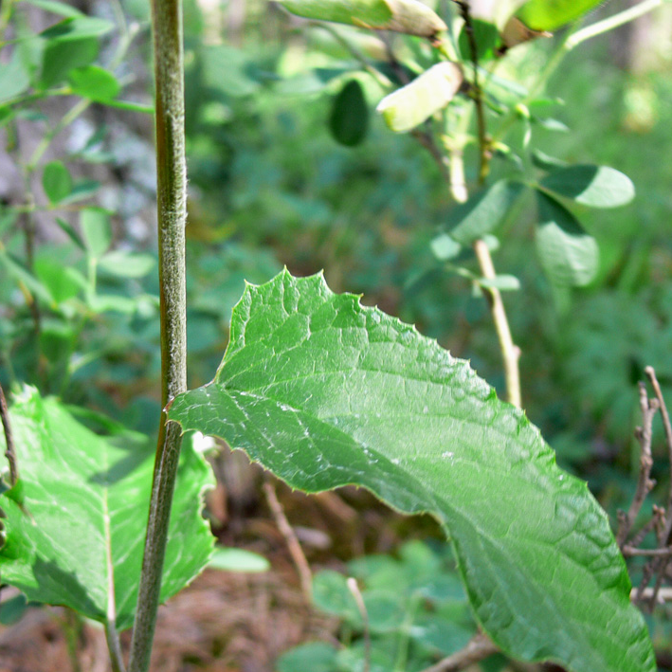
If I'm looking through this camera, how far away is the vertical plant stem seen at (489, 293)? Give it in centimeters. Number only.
28.0
